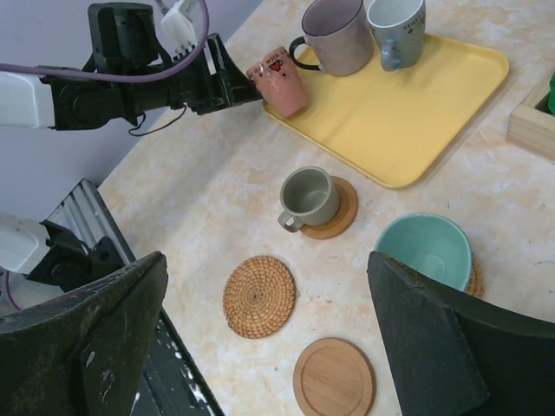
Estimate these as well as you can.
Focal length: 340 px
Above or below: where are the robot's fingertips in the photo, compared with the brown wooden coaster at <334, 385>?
above
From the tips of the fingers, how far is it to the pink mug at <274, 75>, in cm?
39.5
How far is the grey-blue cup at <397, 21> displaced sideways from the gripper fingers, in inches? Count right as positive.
+6.4
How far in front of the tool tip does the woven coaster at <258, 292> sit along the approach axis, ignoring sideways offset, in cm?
12.4
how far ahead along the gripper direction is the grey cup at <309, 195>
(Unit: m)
0.225
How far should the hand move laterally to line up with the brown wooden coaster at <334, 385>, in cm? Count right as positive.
+6.4
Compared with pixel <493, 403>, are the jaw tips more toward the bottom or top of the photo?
top
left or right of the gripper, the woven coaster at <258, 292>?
left
